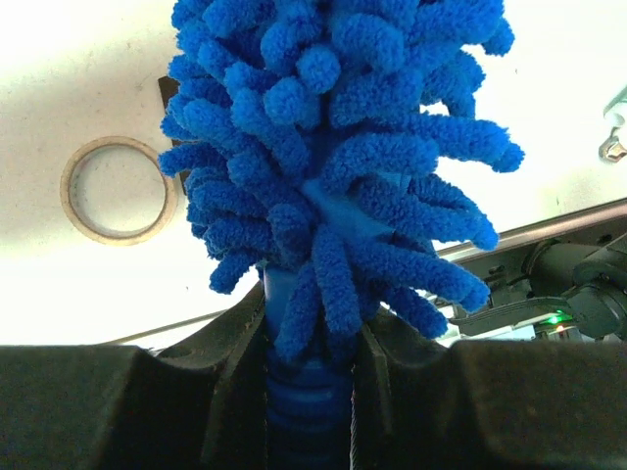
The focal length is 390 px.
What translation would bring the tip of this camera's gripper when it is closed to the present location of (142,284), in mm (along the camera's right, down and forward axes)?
(-148, 26, 186)

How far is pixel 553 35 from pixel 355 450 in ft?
1.331

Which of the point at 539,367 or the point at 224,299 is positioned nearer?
the point at 539,367

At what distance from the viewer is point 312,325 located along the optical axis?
9.8 centimetres

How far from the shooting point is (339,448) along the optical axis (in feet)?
0.346

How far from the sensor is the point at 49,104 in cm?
31.9

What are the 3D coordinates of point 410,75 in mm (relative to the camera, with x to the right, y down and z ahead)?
(21, -34, 82)

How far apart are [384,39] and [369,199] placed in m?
0.036

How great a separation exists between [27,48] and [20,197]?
0.123m

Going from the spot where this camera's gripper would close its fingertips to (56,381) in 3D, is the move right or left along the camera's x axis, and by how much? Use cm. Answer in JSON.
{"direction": "left", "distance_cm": 2.0}

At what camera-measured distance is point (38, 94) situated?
0.318 meters

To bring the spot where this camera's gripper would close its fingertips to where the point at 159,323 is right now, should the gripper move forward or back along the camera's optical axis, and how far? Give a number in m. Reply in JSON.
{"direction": "forward", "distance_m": 0.190}

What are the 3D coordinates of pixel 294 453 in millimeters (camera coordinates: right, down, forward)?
(-5, 60, 104)

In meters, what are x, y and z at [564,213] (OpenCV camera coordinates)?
(0.242, -0.020, 0.367)

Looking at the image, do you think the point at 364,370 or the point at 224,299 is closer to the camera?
the point at 364,370

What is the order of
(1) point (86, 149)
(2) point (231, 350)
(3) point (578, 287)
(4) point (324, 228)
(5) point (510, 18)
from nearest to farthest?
(2) point (231, 350)
(4) point (324, 228)
(3) point (578, 287)
(1) point (86, 149)
(5) point (510, 18)

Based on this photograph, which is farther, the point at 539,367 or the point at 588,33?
the point at 588,33

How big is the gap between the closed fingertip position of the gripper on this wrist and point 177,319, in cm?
23.3

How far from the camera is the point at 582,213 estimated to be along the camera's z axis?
1.210 ft

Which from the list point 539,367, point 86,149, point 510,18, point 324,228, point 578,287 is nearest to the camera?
point 539,367

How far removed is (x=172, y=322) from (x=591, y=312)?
326 mm

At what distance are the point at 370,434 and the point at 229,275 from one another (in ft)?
0.186

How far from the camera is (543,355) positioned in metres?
0.033

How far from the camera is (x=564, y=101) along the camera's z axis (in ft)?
1.176

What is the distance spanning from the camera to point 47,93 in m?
0.318

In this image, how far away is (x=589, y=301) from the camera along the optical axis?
0.257 metres

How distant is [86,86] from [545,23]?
412mm
